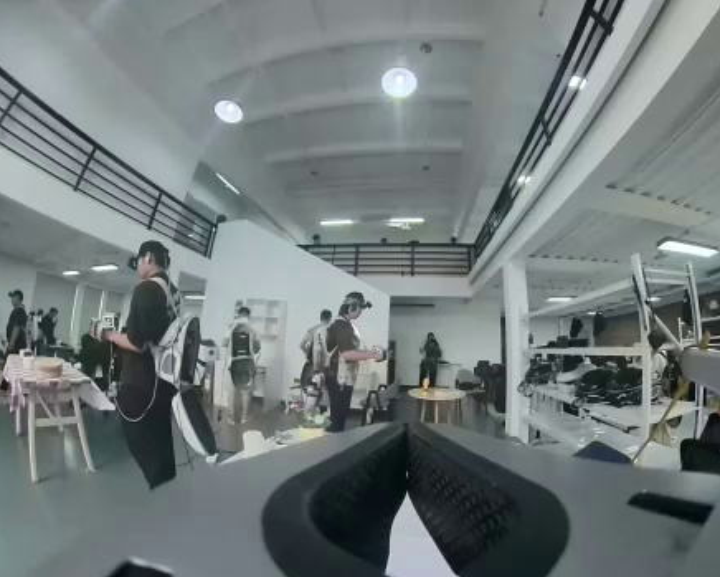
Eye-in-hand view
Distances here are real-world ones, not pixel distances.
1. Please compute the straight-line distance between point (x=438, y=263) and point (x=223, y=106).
I'd say 6630 millimeters.
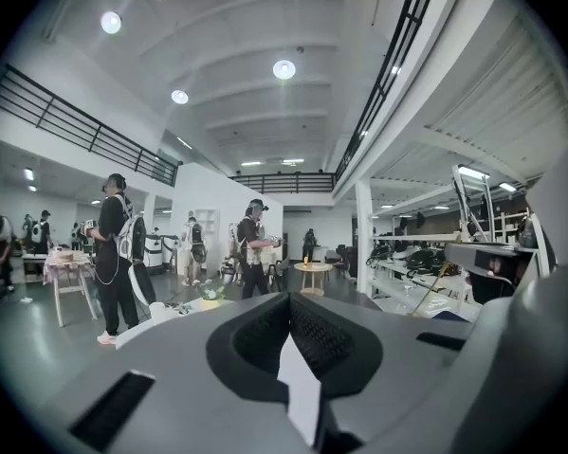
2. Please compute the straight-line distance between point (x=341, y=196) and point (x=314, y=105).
I'd say 4532 millimeters.
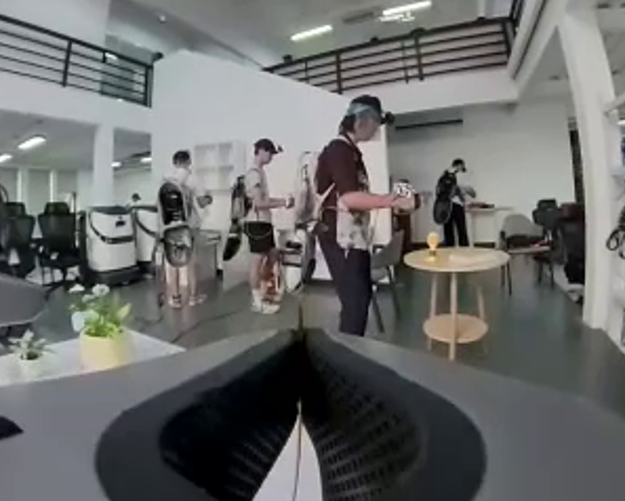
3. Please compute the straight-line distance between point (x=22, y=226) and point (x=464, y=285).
I'd say 5833 millimeters.
